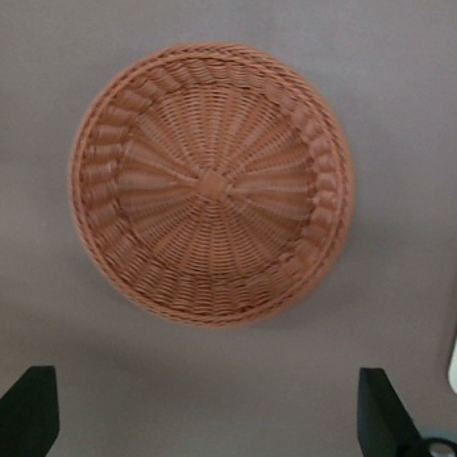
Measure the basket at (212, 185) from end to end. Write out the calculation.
Physical size: about 29.0 cm
Opposite edges: (211, 44), (211, 327)
Size in the image = 327 - 44 = 283 px
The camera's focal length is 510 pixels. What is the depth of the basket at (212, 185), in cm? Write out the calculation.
Distance = focal length * physical size / size in the image = 510 * 29.0 / 283 = 52.3 cm
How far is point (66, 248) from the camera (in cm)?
60.3
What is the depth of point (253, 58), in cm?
49.2
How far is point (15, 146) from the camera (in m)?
0.585
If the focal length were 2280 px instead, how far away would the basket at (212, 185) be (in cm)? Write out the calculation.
Distance = focal length * physical size / size in the image = 2280 * 29.0 / 283 = 233.6 cm
